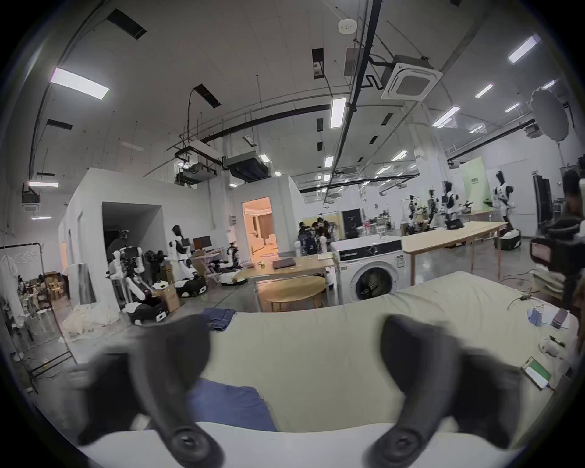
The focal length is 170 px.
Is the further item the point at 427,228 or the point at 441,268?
the point at 427,228

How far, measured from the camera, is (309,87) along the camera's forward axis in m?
3.83

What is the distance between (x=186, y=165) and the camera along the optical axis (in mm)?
4723

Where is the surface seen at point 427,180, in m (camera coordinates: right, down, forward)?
(4.996, -1.994, 4.972)

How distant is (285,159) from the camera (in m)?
8.34

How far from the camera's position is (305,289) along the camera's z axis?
1775 millimetres

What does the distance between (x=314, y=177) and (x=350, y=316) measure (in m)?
8.14

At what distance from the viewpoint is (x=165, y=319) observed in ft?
6.72

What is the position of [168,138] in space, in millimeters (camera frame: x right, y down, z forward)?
(-4528, -3490, 4588)

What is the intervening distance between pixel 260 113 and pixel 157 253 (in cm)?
510.7

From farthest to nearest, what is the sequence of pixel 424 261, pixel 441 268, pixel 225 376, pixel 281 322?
pixel 424 261 → pixel 441 268 → pixel 281 322 → pixel 225 376

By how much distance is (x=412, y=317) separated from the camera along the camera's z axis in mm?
646

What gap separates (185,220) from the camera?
15.714 ft

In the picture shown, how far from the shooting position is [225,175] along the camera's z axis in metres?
6.11

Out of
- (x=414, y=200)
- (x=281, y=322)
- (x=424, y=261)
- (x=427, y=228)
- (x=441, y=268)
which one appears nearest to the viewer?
(x=281, y=322)

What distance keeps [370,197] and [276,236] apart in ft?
15.07

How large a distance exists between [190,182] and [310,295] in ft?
19.37

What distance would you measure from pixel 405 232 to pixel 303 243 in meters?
5.23

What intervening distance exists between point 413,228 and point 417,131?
145.97 inches

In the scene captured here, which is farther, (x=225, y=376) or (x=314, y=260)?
(x=314, y=260)

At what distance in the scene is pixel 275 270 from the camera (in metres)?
1.59

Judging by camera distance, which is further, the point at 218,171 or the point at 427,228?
the point at 218,171

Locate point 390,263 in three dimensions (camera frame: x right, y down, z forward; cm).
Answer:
(82.6, 24.1, 130.4)
